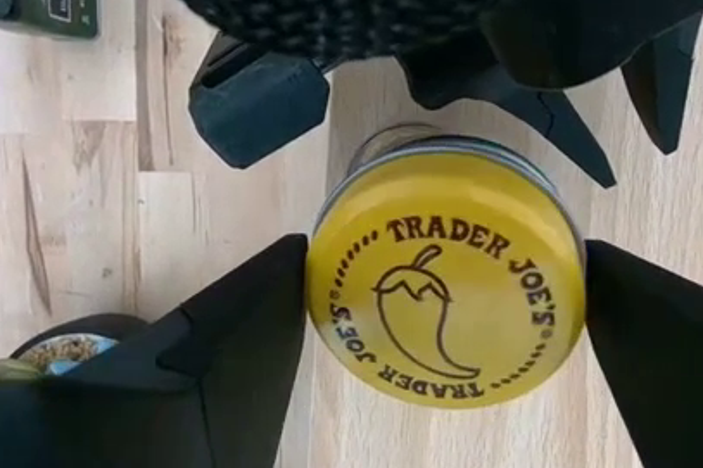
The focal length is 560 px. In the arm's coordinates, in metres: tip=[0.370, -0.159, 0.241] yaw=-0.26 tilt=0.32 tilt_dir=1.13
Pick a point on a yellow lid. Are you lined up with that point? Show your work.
Yellow lid: pixel (446, 290)
Where the gripper would land: (448, 260)
Offset right in the picture ≈ -0.004 m
Offset up in the picture ≈ -0.002 m
Picture right, in the arm's axes = (cos(yaw), sin(yaw)) = (cos(-0.26), sin(-0.26)) = (0.966, -0.257)
Picture up, in the arm's axes = (-sin(yaw), cos(yaw)) = (0.257, 0.966)
Move = offset right × picture right + offset up × picture up = -0.004 × (0.966, -0.257) + (-0.002) × (0.257, 0.966) = (-0.004, -0.001) m
Goal = tip + move = (0.370, -0.159) + (-0.004, -0.001) = (0.366, -0.160) m
Distance to move = √((-0.004)² + (-0.001)²) = 0.004 m
Lined up (within 0.02 m)? 0.004 < 0.02, so yes
